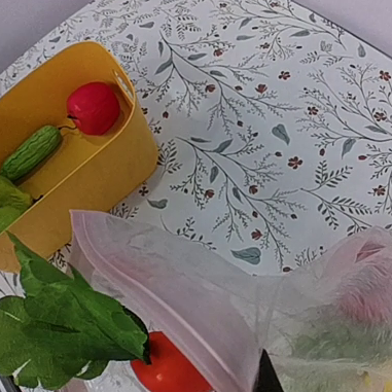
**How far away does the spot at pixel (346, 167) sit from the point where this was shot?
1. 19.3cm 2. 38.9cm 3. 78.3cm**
2. 38.9cm

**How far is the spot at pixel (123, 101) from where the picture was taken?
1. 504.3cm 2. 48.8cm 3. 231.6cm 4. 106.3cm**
2. 48.8cm

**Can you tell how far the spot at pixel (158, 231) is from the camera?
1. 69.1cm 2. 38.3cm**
2. 38.3cm

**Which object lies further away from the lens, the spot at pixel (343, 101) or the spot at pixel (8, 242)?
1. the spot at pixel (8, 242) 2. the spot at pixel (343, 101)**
2. the spot at pixel (343, 101)

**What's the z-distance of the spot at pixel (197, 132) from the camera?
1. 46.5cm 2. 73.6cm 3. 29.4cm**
1. 46.5cm

